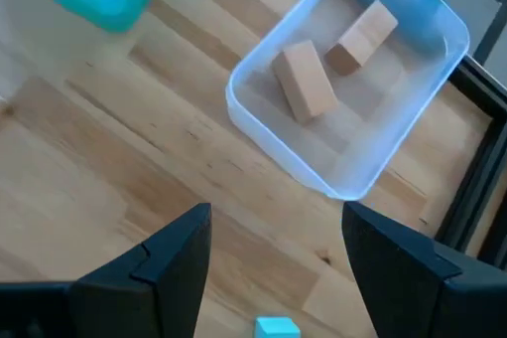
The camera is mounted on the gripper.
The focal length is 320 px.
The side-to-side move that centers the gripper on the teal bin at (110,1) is 0.101 m left.
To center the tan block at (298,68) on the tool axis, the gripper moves 0.028 m right and 0.033 m up.
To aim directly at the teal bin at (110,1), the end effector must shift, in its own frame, up.
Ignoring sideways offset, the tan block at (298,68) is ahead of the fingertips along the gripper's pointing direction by 0.178 m.
